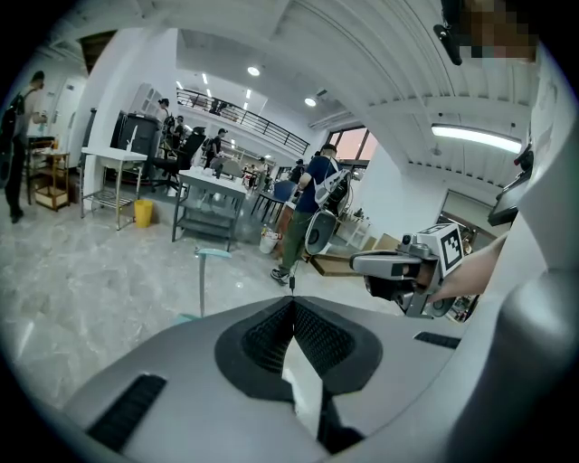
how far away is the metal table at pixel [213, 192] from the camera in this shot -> 1.24 m or so.
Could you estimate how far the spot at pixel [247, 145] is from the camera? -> Depth: 6.13 m.
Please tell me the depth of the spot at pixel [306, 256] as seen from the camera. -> 2.18 m from the camera.
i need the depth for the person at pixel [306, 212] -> The camera is 1.35 m from the person at pixel [306, 212].
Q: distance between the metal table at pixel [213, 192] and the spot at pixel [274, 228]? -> Roughly 1.19 m in a straight line.
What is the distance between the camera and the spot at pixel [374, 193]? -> Somewhere near 3.49 m.
